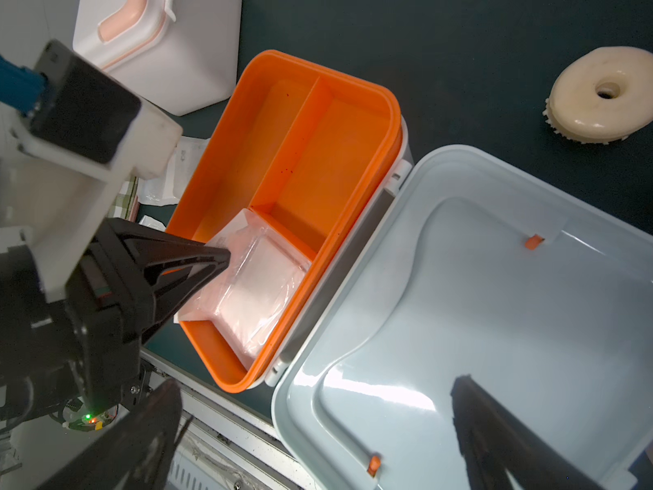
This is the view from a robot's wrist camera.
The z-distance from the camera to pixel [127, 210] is 19.2 inches.
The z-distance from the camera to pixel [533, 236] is 6.8 inches.
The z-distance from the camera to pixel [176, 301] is 7.6 inches.
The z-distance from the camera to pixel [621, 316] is 6.1 inches.
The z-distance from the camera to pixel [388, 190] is 7.1 inches.
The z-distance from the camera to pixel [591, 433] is 6.3 inches.
